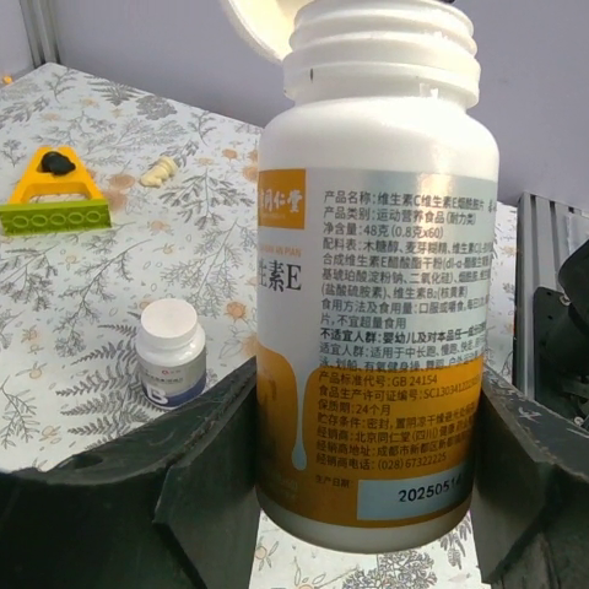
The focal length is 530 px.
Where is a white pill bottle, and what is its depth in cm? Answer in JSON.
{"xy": [379, 153], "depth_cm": 8.9}
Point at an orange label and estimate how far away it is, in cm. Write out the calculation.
Position in the image: (281, 183)
Edge pixels: (282, 169), (282, 227)
Span in pixels = 227 - 169 = 58 px
Actual span ≈ 1.0 cm
Distance = focal length · actual span / span in pixels = 530 · 1.0 / 58 = 9.1 cm
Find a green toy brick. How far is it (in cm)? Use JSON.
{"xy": [79, 215], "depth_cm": 53.0}
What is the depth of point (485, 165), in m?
0.099
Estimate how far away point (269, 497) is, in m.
0.108
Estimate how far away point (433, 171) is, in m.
0.091
